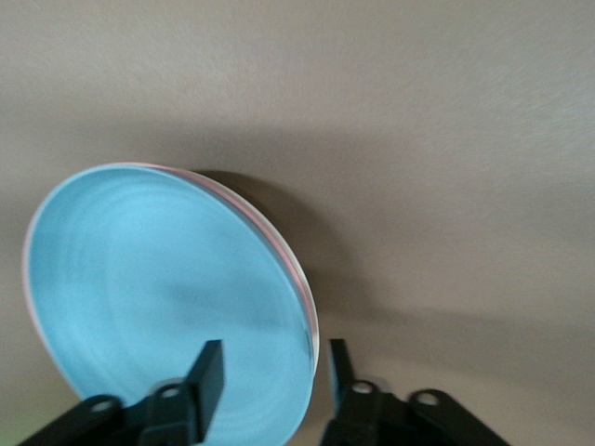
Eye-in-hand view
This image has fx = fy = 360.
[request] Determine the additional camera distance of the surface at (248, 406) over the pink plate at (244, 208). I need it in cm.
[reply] approximately 3.4cm
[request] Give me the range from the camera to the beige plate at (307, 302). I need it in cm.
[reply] approximately 18.5cm
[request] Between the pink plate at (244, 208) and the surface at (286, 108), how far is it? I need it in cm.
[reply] approximately 6.6cm
